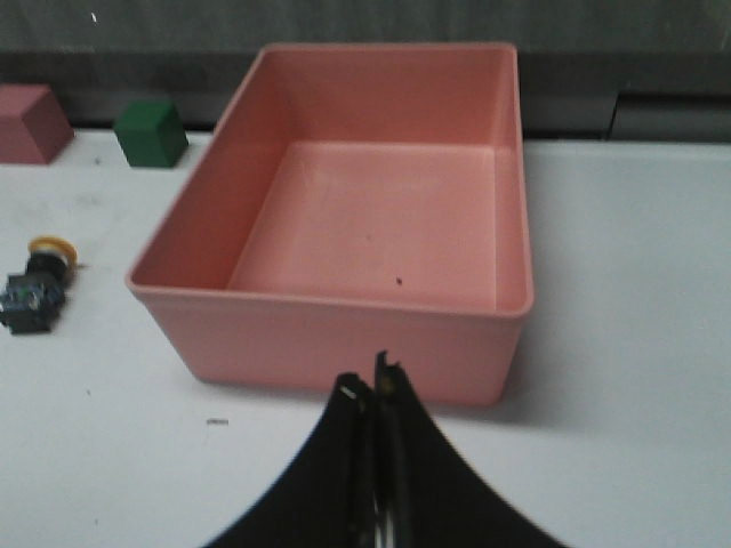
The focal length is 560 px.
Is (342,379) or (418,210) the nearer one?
(342,379)

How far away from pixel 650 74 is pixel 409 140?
9.19 inches

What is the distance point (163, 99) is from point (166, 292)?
37.5 cm

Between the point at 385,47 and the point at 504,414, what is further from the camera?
the point at 385,47

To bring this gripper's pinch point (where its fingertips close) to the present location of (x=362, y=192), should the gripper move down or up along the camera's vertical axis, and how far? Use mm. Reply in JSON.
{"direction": "up", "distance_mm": 99}

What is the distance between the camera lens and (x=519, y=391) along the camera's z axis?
0.384 metres

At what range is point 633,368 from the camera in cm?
39.1

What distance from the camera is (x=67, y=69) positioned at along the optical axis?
24.44 inches

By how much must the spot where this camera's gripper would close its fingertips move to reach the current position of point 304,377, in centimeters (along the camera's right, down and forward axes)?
(-4.2, 4.7, 26.3)

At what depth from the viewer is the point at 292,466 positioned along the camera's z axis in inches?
3.14

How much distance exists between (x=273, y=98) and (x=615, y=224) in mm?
344

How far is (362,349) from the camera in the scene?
13.56 inches

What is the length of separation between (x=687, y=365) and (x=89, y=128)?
2.166 ft

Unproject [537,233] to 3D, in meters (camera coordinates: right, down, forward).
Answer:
(0.155, -0.024, 0.497)

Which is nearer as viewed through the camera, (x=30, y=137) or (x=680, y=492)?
(x=680, y=492)

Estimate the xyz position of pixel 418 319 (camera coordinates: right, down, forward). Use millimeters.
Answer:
(31, 32, 313)

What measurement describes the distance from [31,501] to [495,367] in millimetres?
299

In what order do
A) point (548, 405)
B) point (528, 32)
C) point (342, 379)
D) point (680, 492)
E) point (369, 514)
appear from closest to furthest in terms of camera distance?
point (369, 514) < point (342, 379) < point (680, 492) < point (548, 405) < point (528, 32)

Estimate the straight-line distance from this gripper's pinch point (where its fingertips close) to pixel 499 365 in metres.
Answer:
0.236

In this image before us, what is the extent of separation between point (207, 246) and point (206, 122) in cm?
26.3

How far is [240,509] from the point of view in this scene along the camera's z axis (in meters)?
0.340

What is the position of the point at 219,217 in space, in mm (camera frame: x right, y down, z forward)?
(-115, -35, 454)

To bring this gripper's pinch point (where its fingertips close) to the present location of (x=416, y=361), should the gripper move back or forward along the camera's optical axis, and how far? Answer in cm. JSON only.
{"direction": "forward", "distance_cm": 22.9}

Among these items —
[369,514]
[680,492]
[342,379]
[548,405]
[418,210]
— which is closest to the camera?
[369,514]

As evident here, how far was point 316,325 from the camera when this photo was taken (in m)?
0.332

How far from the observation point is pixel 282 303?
12.64 inches

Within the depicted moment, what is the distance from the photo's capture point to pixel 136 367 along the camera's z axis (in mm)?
422
